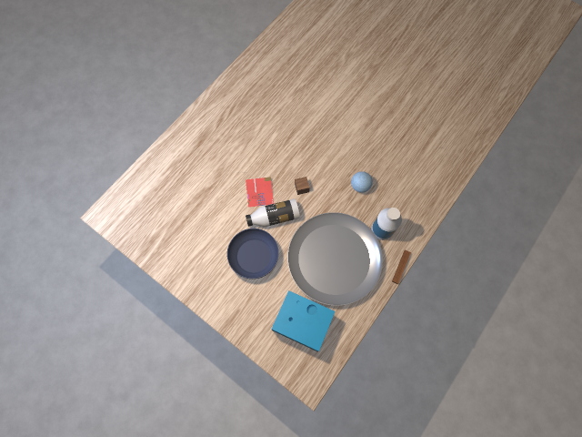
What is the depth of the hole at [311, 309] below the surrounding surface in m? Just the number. 0.010
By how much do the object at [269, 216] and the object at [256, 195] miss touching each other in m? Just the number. 0.019
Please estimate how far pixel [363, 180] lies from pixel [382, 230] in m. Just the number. 0.146
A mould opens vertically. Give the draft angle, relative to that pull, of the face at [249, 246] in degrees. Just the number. 89
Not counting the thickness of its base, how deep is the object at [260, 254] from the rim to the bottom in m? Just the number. 0.033
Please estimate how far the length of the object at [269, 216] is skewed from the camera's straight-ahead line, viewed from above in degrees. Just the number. 75
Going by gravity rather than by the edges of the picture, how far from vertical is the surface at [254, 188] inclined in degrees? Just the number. 79
